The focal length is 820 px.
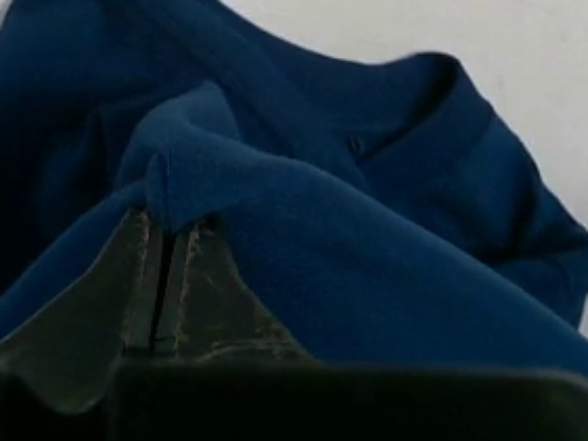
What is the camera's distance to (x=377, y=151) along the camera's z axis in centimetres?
29.5

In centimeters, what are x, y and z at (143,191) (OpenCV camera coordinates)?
(-2.7, -0.5, 14.3)

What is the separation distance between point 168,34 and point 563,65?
166 millimetres

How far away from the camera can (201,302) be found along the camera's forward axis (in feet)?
0.322

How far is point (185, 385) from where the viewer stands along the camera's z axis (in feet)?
0.116

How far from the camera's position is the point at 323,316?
181 mm

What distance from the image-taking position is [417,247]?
184 mm

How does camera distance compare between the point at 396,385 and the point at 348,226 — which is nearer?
the point at 396,385

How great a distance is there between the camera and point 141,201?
142 mm

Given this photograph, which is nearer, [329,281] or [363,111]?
[329,281]

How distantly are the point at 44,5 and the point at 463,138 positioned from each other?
0.521 ft

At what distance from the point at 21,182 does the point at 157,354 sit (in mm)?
166

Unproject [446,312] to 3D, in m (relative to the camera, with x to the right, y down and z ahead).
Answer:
(0.034, 0.020, 0.192)

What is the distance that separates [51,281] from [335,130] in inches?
6.42

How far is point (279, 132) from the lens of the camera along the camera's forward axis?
27.1 centimetres

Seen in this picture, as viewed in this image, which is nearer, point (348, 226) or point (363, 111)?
point (348, 226)

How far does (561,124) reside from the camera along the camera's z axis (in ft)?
1.107

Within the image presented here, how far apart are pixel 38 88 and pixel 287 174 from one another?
10.6 centimetres

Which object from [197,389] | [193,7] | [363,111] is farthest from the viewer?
[363,111]

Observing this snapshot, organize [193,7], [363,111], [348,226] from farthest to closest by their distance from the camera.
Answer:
1. [363,111]
2. [193,7]
3. [348,226]

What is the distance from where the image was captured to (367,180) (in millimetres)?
295

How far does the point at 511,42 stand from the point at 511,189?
2.20 inches

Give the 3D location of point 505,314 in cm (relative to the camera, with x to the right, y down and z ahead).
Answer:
(4.8, 2.1, 19.6)
